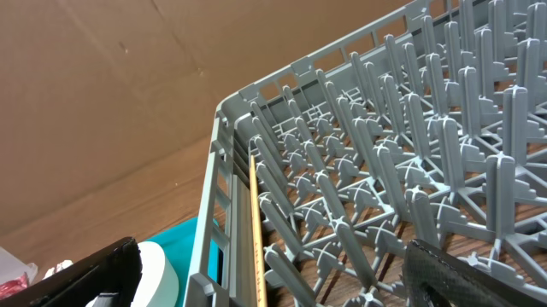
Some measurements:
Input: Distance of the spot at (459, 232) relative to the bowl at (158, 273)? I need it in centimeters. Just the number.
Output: 29.0
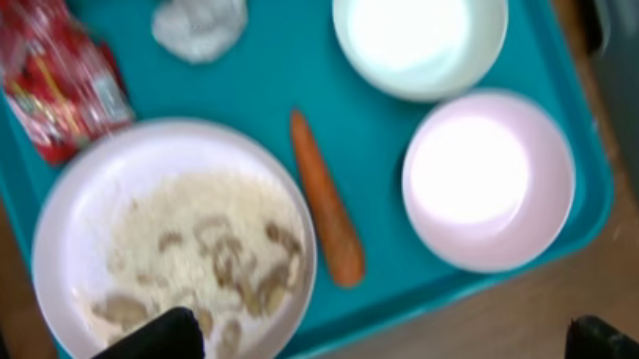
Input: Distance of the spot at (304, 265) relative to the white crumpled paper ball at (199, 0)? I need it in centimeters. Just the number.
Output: 19.0
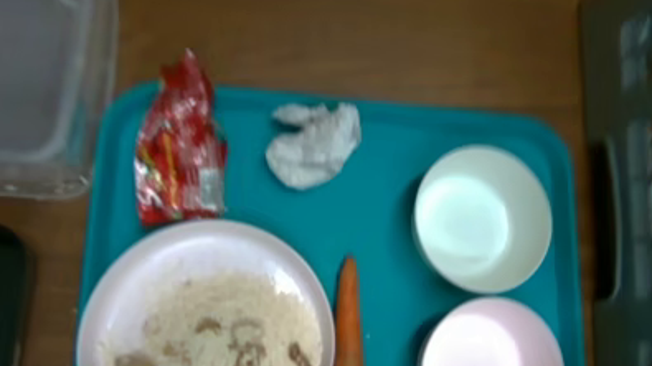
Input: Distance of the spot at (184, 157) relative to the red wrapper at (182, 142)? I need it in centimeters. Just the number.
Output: 1.2
